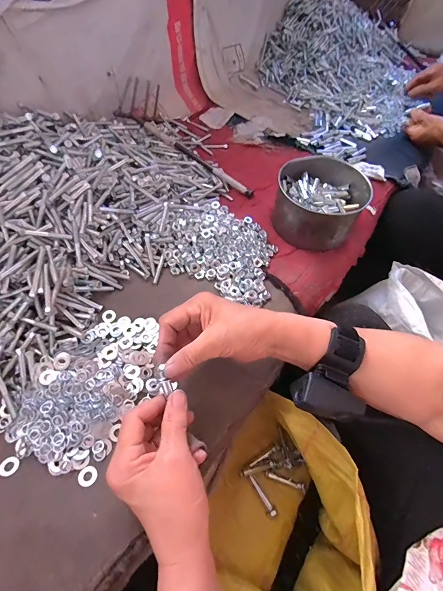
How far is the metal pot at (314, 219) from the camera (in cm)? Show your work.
Edge pixels: (274, 200), (372, 199)
Physical span ≈ 15.8 cm
Span in pixels = sqrt((372 - 274)^2 + (200 - 199)^2) = 98 px
Focal length ≈ 300 px
Distance = focal length * physical span / span in pixels = 300 * 15.8 / 98 = 48.4 cm
